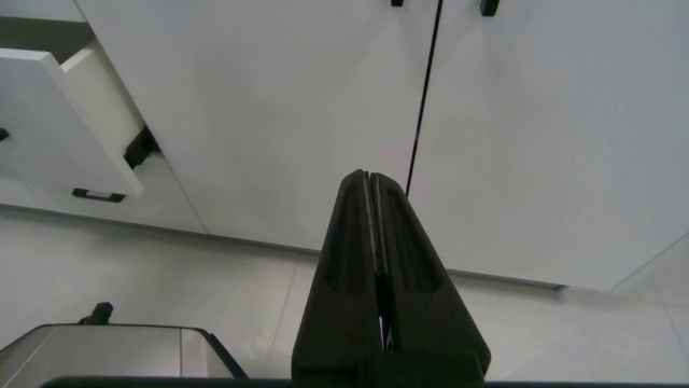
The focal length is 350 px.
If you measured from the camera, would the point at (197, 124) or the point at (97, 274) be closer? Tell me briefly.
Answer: Closer: the point at (197, 124)
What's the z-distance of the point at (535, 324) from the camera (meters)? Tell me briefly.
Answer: 0.735 meters or so.
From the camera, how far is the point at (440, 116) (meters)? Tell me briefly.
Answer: Maybe 0.445 meters.
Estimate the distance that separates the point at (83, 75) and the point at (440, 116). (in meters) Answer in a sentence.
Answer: That's roughly 0.467 meters.
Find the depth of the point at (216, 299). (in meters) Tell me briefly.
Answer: Estimated at 0.772 meters.
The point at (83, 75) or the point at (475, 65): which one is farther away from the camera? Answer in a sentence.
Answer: I'd go with the point at (83, 75).
